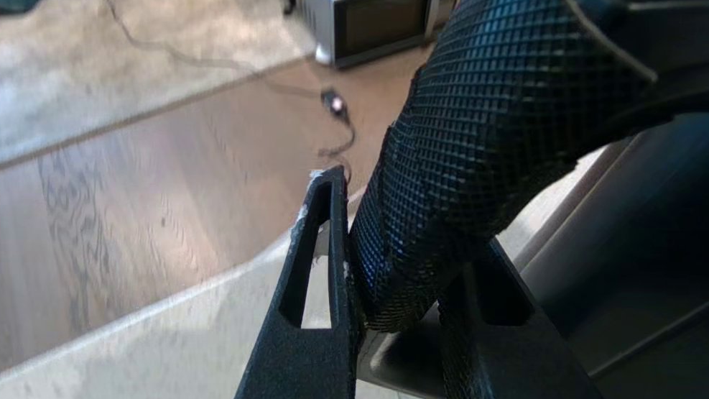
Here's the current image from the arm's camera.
Input: Between the point at 335,76 and the point at 224,205, which is further from where the shot was taken?
Output: The point at 335,76.
Input: Figure out the depth difference between the point at 126,182 and the closer point at 52,332
(in meters)
Output: 0.26 meters.
Input: Camera distance of the point at 71,263 (meters)?
Output: 1.26 meters.
